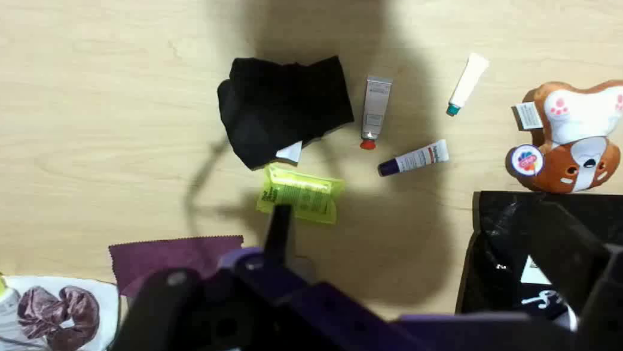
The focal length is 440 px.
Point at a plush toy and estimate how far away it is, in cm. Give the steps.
Pixel: (571, 164)
Opposite edges: (559, 192), (576, 88)
Apparent size = √((576 − 559)² + (192 − 88)²) = 105 px
Real size ≈ 11.9 cm
Distance = focal length × real size / apparent size = 440 × 11.9 / 105 = 49.9 cm
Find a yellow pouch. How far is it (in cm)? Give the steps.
Pixel: (305, 191)
Opposite edges: (264, 187), (335, 203)
Apparent size = √((335 − 264)² + (203 − 187)²) = 73 px
Real size ≈ 8.7 cm
Distance = focal length × real size / apparent size = 440 × 8.7 / 73 = 52.4 cm
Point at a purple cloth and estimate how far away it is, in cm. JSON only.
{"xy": [143, 257], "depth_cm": 55.0}
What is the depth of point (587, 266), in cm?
12.8
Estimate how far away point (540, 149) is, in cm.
51.2
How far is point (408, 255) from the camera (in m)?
0.58
